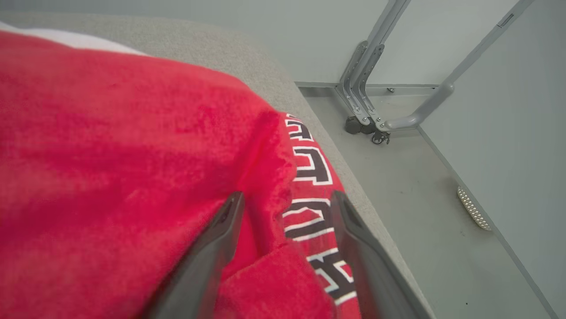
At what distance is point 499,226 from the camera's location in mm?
540

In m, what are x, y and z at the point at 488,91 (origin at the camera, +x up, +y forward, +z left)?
(0.218, 0.538, -0.534)

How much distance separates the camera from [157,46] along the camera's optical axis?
207 millimetres

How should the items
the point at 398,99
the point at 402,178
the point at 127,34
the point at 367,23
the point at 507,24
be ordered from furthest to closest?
the point at 398,99
the point at 402,178
the point at 367,23
the point at 507,24
the point at 127,34

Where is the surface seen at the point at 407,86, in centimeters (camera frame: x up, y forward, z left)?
(40.0, 95.4, -56.1)

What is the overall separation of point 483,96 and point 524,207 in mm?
295

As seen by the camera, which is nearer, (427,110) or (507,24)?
(507,24)

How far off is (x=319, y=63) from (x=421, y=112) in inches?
14.62

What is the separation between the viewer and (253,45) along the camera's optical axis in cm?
28.4

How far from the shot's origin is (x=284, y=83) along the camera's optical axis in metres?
0.245

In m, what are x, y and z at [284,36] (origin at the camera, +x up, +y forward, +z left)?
(0.399, 0.616, -0.008)

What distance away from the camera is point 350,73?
0.786m

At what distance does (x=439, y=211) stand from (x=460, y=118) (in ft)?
0.990

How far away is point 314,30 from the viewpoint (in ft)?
2.048

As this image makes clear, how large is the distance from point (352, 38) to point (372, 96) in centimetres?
31.6

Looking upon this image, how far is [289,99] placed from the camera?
0.229m

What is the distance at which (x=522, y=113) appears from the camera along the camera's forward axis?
0.481 m

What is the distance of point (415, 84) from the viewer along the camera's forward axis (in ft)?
3.142

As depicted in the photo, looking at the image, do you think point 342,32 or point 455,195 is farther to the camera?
point 455,195

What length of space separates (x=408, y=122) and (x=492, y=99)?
23.1cm

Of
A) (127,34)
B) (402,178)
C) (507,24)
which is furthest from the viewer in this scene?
(402,178)

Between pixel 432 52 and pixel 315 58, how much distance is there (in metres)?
0.488
